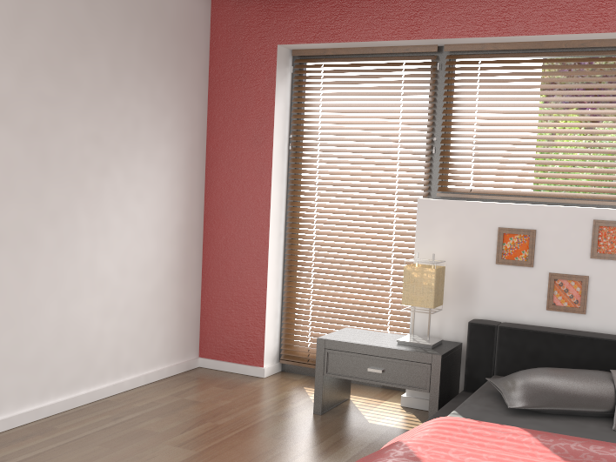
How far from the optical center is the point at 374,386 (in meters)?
4.83

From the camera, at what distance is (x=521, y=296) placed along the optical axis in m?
4.11

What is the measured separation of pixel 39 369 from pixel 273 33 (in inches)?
95.5

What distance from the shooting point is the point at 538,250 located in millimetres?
4065

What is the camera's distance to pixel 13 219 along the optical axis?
369cm

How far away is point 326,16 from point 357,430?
2435 millimetres

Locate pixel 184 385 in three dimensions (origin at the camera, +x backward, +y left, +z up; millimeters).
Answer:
(-4677, 748, -937)

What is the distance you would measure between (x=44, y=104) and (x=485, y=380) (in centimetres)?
264

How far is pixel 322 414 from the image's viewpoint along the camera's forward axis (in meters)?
4.18

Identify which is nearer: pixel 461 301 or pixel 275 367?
pixel 461 301

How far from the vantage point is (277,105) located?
488 centimetres

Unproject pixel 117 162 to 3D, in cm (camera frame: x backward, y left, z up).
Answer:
(-433, 106, 38)

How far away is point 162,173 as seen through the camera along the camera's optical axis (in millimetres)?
4691

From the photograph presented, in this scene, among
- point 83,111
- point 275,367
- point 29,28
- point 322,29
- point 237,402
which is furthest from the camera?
point 275,367

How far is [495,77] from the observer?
4476 millimetres

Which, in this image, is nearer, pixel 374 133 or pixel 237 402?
pixel 237 402

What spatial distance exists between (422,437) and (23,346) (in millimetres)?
2067

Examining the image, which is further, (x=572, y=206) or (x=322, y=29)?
(x=322, y=29)

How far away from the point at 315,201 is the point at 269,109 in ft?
2.12

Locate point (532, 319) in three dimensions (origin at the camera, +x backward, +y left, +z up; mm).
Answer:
(-4086, -1199, -475)

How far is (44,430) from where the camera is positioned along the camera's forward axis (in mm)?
3731

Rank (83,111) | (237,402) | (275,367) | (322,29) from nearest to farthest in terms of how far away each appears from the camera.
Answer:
(83,111), (237,402), (322,29), (275,367)

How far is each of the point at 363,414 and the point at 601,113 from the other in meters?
2.09
